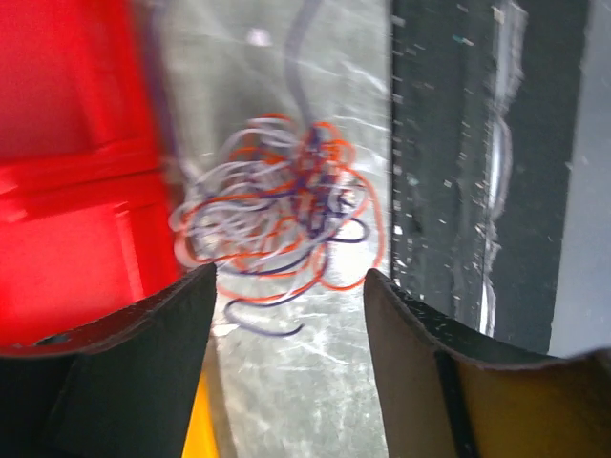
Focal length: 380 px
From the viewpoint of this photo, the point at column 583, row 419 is 0.038 meters away.
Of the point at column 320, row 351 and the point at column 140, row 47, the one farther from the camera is the point at column 320, row 351.
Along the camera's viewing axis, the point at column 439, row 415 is 0.068 meters out.
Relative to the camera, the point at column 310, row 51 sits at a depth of 0.207 meters.
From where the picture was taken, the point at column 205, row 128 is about 0.212 meters away.
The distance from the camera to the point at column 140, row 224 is 0.181 meters.
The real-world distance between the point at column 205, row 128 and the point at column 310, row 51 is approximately 0.073 meters.
